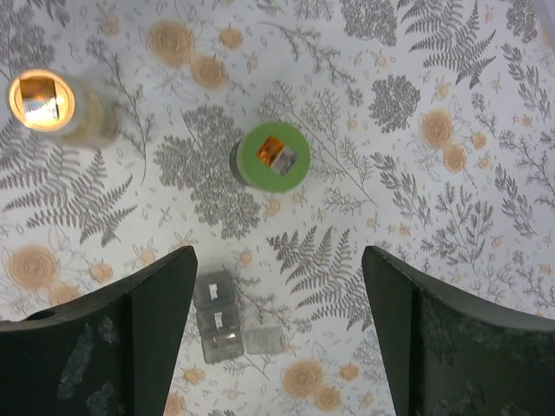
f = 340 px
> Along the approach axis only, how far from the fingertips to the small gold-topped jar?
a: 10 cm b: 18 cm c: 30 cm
a
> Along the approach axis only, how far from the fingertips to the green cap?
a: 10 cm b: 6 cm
a
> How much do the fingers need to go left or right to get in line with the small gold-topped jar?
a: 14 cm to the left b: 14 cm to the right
a
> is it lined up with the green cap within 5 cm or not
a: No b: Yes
b
